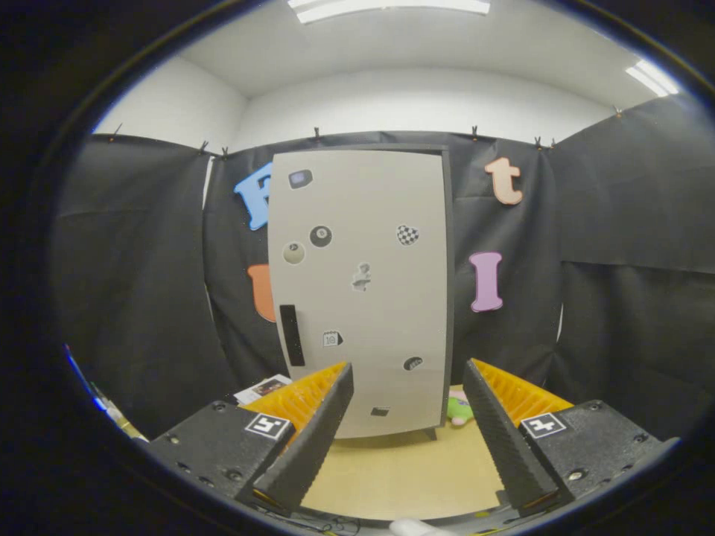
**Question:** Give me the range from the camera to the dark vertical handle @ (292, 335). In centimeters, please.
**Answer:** Somewhere near 47.3 centimeters.

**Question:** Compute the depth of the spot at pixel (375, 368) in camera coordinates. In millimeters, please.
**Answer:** Roughly 494 millimeters.

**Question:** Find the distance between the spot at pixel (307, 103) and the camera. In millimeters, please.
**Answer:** The depth is 1206 millimeters.

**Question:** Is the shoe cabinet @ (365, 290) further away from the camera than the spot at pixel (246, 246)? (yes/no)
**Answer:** no

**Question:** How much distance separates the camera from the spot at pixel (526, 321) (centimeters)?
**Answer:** About 99.1 centimeters from the camera.

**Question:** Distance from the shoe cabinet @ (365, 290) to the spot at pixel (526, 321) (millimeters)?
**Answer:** Around 1007 millimeters.

